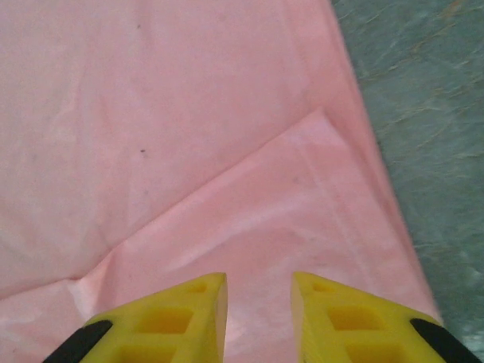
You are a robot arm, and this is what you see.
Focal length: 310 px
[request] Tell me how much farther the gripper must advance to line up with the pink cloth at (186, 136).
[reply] 11.3 cm
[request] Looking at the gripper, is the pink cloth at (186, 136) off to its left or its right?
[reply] left
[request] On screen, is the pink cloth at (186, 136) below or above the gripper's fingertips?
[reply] above
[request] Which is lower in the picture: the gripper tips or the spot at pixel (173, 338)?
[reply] the spot at pixel (173, 338)
